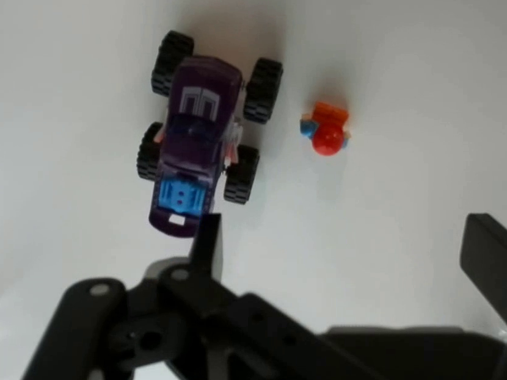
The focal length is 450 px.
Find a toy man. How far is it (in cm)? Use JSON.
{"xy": [328, 130], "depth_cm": 20.9}
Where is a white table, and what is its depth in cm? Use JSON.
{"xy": [453, 65], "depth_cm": 20.2}
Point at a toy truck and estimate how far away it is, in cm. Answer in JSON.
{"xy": [196, 138], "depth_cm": 17.9}
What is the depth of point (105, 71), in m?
0.218
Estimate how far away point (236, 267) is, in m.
0.256
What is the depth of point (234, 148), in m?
0.206
